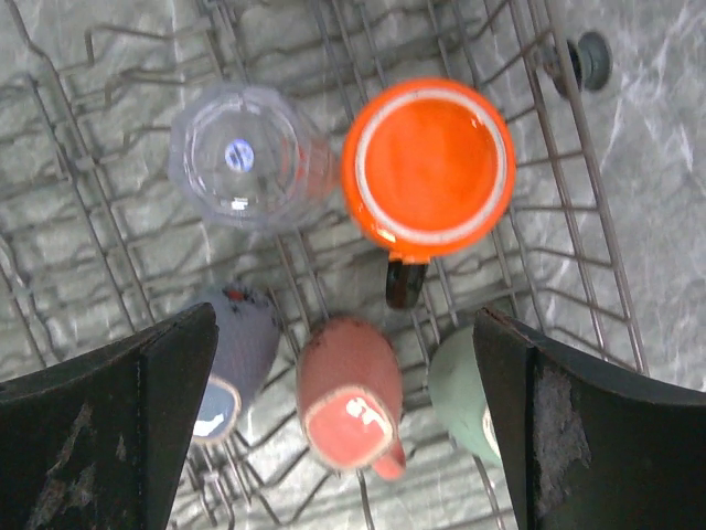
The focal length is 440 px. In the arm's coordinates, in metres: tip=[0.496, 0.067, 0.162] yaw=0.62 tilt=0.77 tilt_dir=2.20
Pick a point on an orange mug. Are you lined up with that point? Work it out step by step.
Orange mug: pixel (427, 162)
Going straight down, the gripper lands at: (360, 260)
Error right in the image ≈ 0.032 m
Error up in the image ≈ 0.056 m
Image right, in the arm's axes = (cos(yaw), sin(yaw)) = (cos(0.62), sin(0.62)) = (0.814, 0.581)
Image up, in the arm's axes = (-sin(yaw), cos(yaw)) = (-0.581, 0.814)
Move = error right × image right + error up × image up = 0.032 × (0.814, 0.581) + 0.056 × (-0.581, 0.814) = (-0.006, 0.064) m
Target = tip + move = (0.496, 0.067) + (-0.006, 0.064) = (0.490, 0.131) m
Distance to move = √((-0.006)² + 0.064²) = 0.064 m
Lined up (within 0.02 m)? 0.064 ≥ 0.02, so no
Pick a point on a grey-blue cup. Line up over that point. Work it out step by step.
Grey-blue cup: pixel (246, 315)
Going straight down, the gripper lands at: (360, 260)
Error right in the image ≈ -0.066 m
Error up in the image ≈ -0.027 m
Image right, in the arm's axes = (cos(yaw), sin(yaw)) = (cos(0.62), sin(0.62)) = (0.814, 0.581)
Image up, in the arm's axes = (-sin(yaw), cos(yaw)) = (-0.581, 0.814)
Move = error right × image right + error up × image up = -0.066 × (0.814, 0.581) + (-0.027) × (-0.581, 0.814) = (-0.038, -0.060) m
Target = tip + move = (0.496, 0.067) + (-0.038, -0.060) = (0.458, 0.007) m
Distance to move = √((-0.038)² + (-0.060)²) = 0.071 m
Lined up already (within 0.02 m)? 0.071 ≥ 0.02, so no
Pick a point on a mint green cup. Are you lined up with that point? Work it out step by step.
Mint green cup: pixel (457, 394)
Going straight down, the gripper lands at: (360, 260)
Error right in the image ≈ 0.060 m
Error up in the image ≈ -0.076 m
Image right, in the arm's axes = (cos(yaw), sin(yaw)) = (cos(0.62), sin(0.62)) = (0.814, 0.581)
Image up, in the arm's axes = (-sin(yaw), cos(yaw)) = (-0.581, 0.814)
Move = error right × image right + error up × image up = 0.060 × (0.814, 0.581) + (-0.076) × (-0.581, 0.814) = (0.093, -0.027) m
Target = tip + move = (0.496, 0.067) + (0.093, -0.027) = (0.589, 0.040) m
Distance to move = √(0.093² + (-0.027)²) = 0.097 m
Lined up (within 0.02 m)? 0.097 ≥ 0.02, so no
